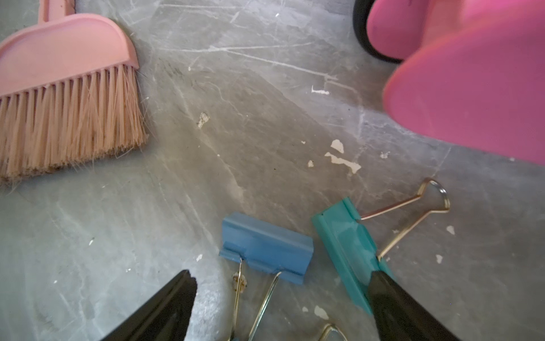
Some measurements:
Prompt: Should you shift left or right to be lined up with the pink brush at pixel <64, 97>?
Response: Left

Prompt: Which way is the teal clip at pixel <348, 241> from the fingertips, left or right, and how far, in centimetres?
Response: Right: 3.8cm

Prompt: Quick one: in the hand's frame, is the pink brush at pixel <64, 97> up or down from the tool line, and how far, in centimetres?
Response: Up: 7.1cm

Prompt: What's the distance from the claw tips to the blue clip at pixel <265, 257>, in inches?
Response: 0.7in

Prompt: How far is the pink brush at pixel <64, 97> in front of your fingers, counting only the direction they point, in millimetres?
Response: 80mm

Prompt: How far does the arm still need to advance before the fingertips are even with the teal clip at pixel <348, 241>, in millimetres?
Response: 17mm

